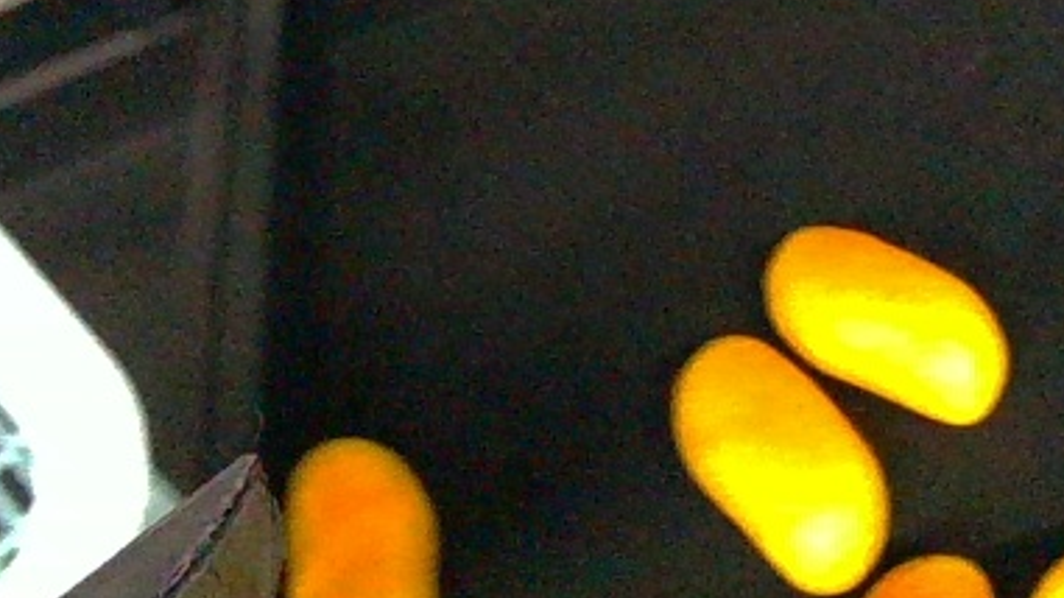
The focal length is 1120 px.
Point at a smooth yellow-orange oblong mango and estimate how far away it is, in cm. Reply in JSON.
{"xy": [780, 459], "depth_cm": 44.8}
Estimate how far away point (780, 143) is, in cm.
59.4
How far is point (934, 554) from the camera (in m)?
0.45
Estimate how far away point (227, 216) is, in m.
0.63
